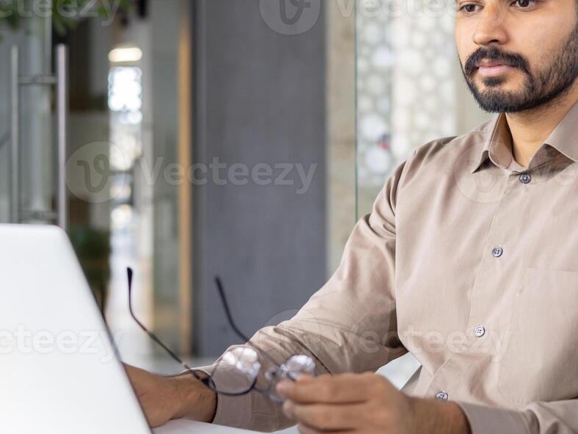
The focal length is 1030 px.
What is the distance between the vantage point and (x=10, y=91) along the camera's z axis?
3.21 metres

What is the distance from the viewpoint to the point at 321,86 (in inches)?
231

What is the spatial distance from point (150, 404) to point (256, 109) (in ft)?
15.3

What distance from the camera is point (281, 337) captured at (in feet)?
4.89

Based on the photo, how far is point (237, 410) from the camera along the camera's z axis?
1316 millimetres

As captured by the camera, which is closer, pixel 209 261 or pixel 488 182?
pixel 488 182

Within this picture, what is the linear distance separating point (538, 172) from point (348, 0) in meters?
4.61

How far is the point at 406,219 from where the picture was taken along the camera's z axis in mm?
1596

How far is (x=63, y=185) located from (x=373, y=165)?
930 mm

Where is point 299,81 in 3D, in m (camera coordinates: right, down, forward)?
(0.06, -0.76, 5.82)

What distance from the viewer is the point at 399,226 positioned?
5.24 ft

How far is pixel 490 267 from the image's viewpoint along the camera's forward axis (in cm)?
143

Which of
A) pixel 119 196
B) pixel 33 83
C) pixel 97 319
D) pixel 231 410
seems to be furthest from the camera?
pixel 119 196

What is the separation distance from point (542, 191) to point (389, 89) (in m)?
1.31

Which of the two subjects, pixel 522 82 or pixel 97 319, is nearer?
pixel 97 319

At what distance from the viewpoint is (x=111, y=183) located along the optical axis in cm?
689

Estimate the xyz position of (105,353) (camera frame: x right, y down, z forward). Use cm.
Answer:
(-14, 10, 79)

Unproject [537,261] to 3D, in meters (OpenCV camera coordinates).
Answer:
(0.33, 0.06, 1.38)

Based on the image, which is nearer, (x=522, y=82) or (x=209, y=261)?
(x=522, y=82)

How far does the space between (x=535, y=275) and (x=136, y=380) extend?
0.55 meters

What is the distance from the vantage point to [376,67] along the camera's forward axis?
2.72 meters

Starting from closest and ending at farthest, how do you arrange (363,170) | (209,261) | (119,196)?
1. (363,170)
2. (209,261)
3. (119,196)

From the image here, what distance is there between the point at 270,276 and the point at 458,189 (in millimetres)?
4283
